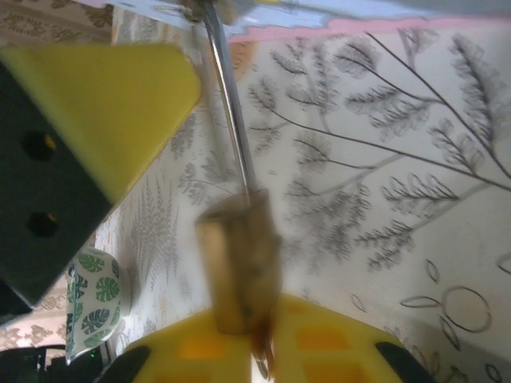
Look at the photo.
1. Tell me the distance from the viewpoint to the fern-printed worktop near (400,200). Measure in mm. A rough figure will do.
78 mm
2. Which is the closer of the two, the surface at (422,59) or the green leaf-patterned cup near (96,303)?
the surface at (422,59)
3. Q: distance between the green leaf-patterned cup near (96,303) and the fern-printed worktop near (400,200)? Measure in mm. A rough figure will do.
298 mm
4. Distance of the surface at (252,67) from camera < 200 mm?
yes
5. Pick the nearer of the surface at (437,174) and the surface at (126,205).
the surface at (437,174)
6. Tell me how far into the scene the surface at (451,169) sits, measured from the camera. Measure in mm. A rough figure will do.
68 mm
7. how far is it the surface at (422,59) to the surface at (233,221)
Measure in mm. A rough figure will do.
59 mm
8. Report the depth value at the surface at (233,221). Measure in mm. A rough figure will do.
68 mm
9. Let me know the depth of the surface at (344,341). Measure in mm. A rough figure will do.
69 mm
